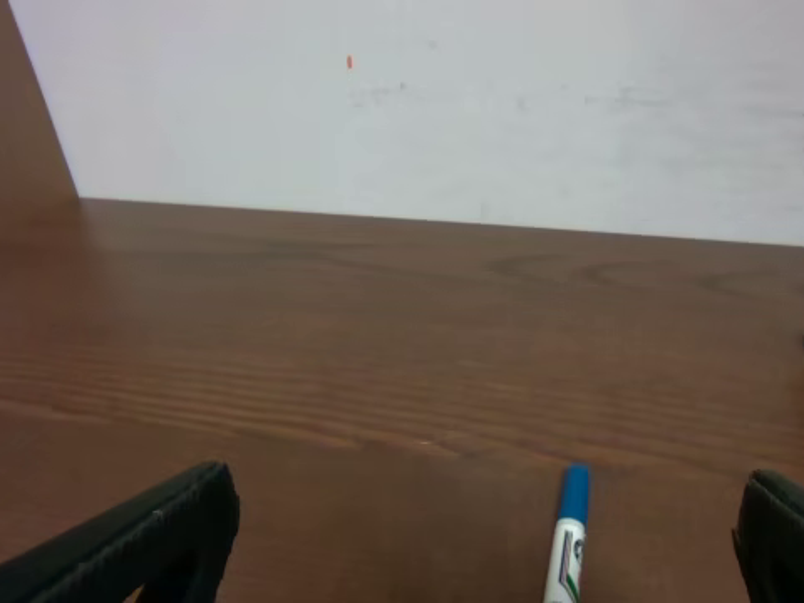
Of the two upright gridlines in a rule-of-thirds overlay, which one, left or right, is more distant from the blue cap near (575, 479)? Left.
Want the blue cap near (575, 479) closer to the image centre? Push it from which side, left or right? Right.
